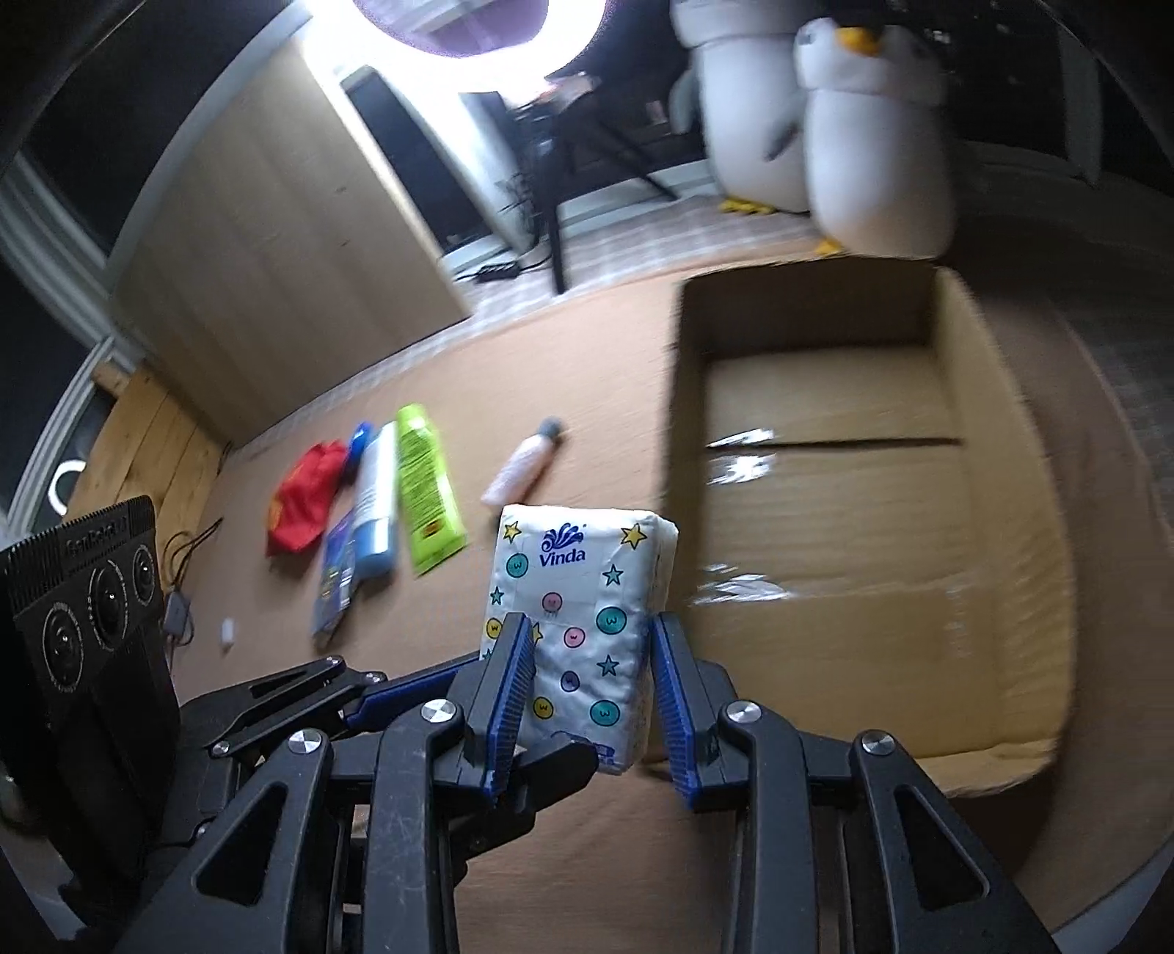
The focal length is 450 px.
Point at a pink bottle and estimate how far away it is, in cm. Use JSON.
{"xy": [536, 452], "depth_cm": 29.4}
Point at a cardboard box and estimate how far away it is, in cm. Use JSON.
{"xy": [862, 498], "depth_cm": 20.4}
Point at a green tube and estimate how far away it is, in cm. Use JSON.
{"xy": [430, 505], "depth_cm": 32.1}
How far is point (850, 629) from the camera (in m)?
0.179
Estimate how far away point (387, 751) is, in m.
0.065
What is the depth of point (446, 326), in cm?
46.9
